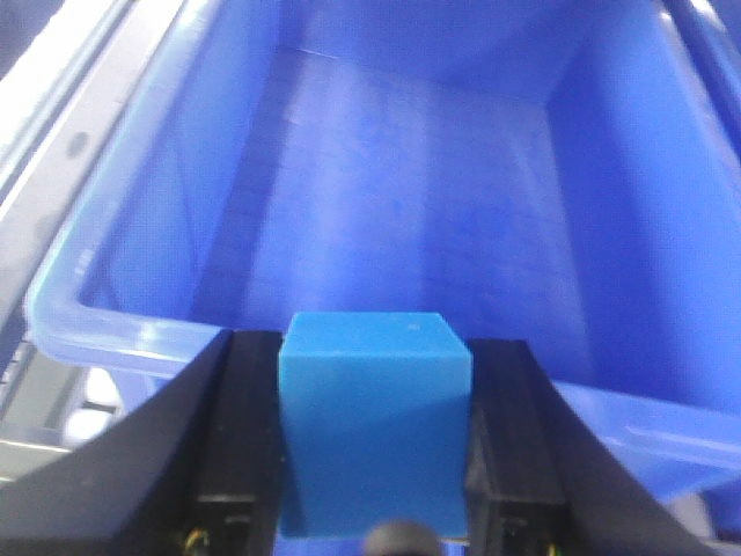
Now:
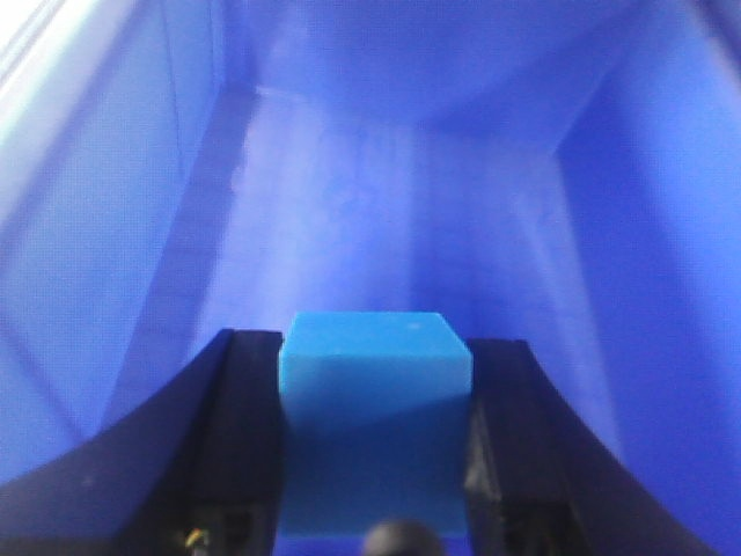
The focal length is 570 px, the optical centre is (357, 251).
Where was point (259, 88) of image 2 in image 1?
[305, 50]
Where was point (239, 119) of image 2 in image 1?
[290, 73]
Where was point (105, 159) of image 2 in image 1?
[219, 73]
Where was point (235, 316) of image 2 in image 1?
[295, 209]
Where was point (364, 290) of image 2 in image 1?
[390, 196]
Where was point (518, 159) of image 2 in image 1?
[514, 108]
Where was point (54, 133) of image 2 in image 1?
[201, 43]
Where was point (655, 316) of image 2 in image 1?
[611, 207]
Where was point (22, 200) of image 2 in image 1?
[188, 80]
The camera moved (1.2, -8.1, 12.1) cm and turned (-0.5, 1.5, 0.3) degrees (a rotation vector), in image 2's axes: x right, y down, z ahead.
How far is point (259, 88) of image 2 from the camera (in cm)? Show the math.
In image 1: (305, 50)
Lens distortion: small
With the camera's turn undone = (305, 50) rotated by (0.5, -1.5, -0.3) degrees = (289, 44)
Disparity in y = 44 - 88 = -44 px
Pixels from centre = 44 - 251 = -207 px
Depth = (focal length * move down - pixels from centre * move ahead) / disparity = (570 * (-8.1) - (-207) * 12.1) / (-44) = (-4617 - (-2504.7)) / (-44) = -2112.3 / (-44) = 48.0 cm
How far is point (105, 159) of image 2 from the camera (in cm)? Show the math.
In image 1: (219, 73)
Lens distortion: small
With the camera's turn undone = (219, 73) rotated by (0.5, -1.5, -0.3) degrees = (202, 67)
Disparity in x = 202 - 105 = 97 px
Pixels from centre = 202 - 357 = -155 px
Depth = (focal length * move right - pixels from centre * move ahead) / disparity = (570 * 1.2 - (-155) * 12.1) / 97 = (684 - (-1875.5)) / 97 = 2559.5 / 97 = 26.4 cm
